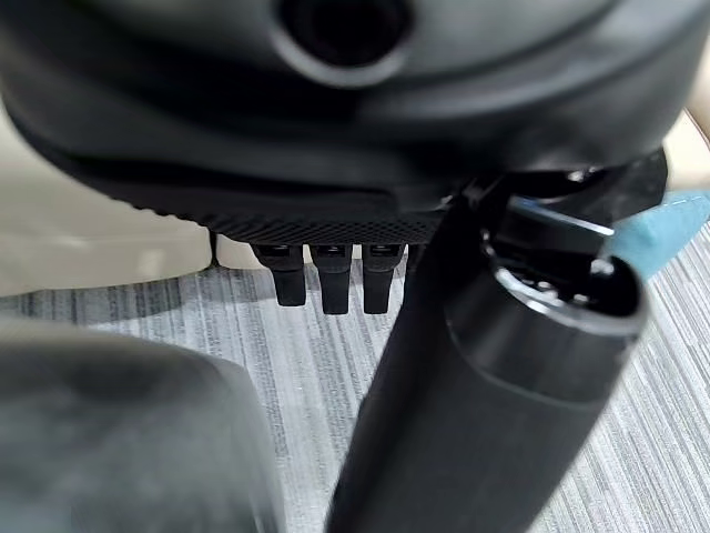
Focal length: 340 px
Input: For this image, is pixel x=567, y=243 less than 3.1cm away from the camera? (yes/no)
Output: No.
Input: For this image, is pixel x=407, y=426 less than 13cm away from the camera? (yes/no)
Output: Yes.
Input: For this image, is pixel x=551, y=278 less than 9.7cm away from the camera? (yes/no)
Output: Yes.
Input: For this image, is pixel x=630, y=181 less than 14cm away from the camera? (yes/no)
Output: Yes.
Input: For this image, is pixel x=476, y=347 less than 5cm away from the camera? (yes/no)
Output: No.
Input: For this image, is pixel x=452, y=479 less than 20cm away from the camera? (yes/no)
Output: Yes.
